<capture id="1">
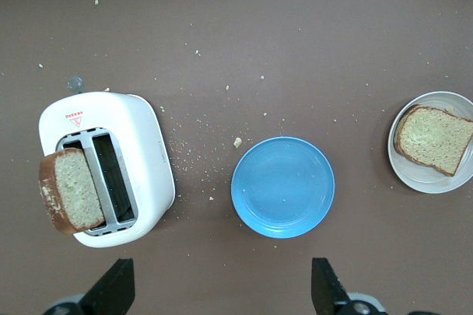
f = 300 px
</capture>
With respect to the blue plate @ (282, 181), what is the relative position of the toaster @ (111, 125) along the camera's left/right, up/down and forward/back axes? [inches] left by 10.1 in, up by 3.7 in and back by 7.0 in
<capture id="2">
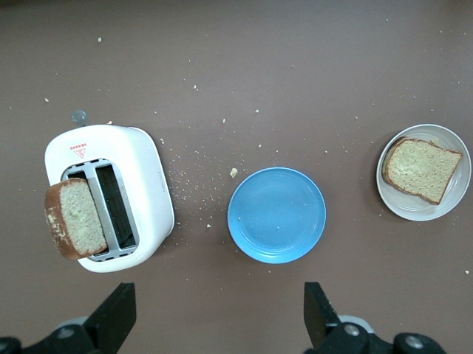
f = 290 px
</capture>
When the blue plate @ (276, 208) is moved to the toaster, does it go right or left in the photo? left
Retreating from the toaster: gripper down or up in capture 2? down
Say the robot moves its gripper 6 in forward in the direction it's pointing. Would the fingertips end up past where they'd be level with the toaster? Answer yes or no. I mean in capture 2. no
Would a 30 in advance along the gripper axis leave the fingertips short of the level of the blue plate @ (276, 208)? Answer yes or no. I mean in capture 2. no
